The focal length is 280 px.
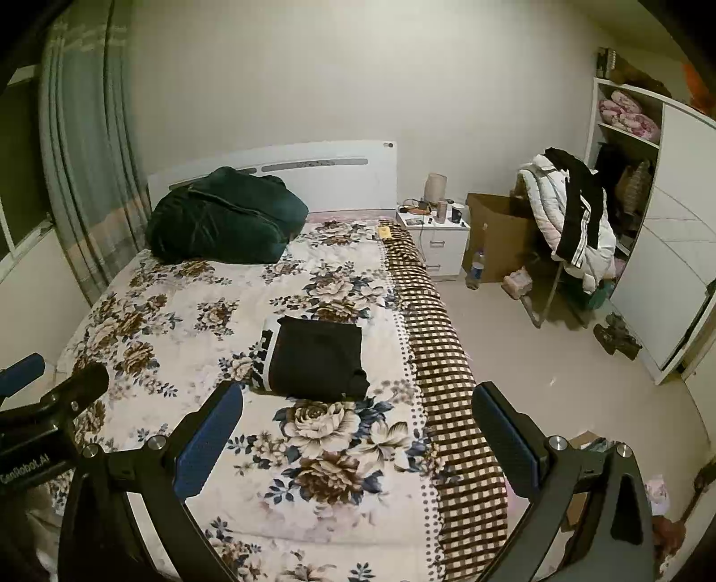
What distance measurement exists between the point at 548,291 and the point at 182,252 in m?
2.769

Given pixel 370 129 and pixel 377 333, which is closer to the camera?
pixel 377 333

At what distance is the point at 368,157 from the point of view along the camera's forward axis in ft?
5.747

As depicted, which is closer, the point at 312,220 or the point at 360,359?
the point at 360,359

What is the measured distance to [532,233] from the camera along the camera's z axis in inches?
72.59

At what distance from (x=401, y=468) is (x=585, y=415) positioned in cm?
149.1

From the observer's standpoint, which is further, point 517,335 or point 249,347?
point 517,335

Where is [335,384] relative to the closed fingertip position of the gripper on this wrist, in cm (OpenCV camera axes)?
(-7.8, 19.7, 66.6)

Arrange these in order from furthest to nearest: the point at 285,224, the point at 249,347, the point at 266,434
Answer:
the point at 285,224, the point at 249,347, the point at 266,434

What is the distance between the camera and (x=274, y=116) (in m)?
1.500

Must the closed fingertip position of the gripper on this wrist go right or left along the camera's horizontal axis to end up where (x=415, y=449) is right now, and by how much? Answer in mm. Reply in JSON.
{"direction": "right", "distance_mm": 146}

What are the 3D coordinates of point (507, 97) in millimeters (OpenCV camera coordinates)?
(1146, -1642, 1471)

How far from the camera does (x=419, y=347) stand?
3.176 feet

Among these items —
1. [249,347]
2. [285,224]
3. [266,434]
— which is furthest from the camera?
[285,224]

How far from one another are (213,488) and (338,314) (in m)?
0.787

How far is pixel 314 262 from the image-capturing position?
1377 millimetres

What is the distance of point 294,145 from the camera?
1641mm

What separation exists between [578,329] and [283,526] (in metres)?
2.446

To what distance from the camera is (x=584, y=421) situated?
120.3 centimetres

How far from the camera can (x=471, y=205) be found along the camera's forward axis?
1997mm

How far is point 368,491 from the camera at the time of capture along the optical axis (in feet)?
1.950

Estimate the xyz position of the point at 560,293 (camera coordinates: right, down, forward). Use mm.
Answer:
(1849, -119, 2088)

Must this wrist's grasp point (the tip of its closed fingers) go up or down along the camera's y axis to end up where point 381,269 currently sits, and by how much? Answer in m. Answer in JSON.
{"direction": "up", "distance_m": 0.215}

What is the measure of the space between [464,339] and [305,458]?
140.5 centimetres

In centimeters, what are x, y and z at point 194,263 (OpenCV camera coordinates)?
(-97.0, -24.8, 137.7)

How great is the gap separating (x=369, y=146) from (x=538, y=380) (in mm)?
1956

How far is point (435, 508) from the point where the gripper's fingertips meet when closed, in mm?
670
